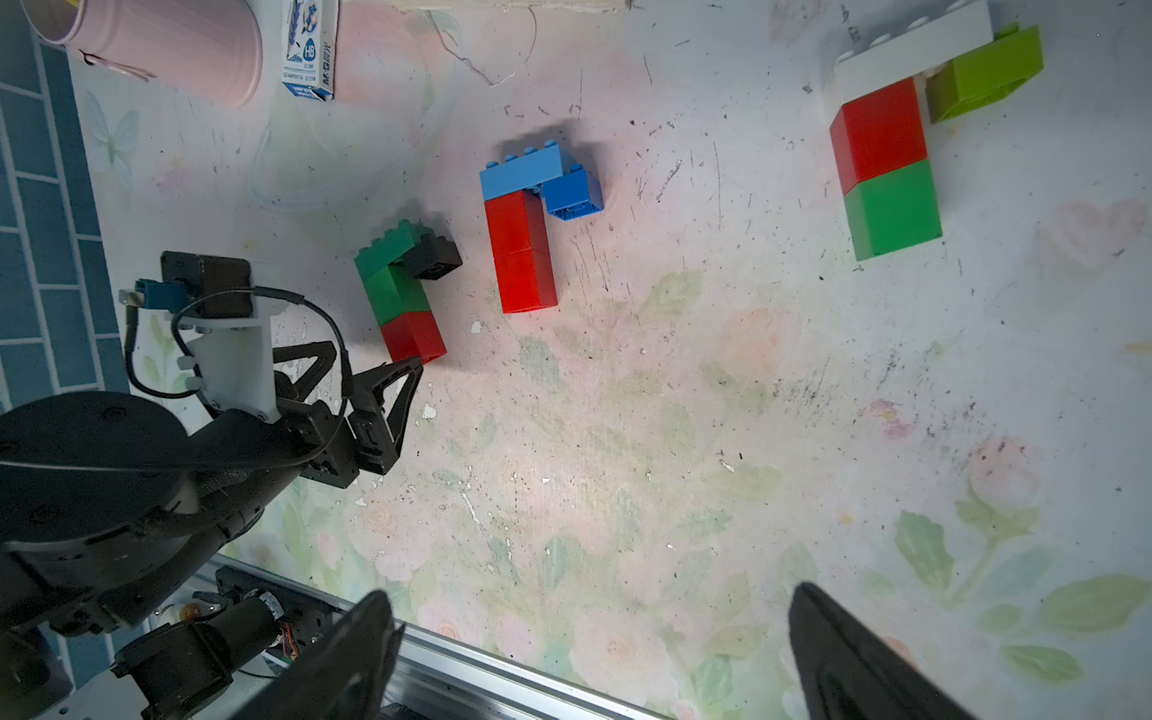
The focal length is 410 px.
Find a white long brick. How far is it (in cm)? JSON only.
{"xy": [909, 53], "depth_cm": 20.4}
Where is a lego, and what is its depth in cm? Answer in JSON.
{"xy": [520, 242], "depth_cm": 29.5}
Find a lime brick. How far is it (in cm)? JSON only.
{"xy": [984, 74], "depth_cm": 19.5}
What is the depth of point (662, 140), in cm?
28.1
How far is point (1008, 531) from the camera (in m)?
0.25
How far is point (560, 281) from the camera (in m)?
0.32
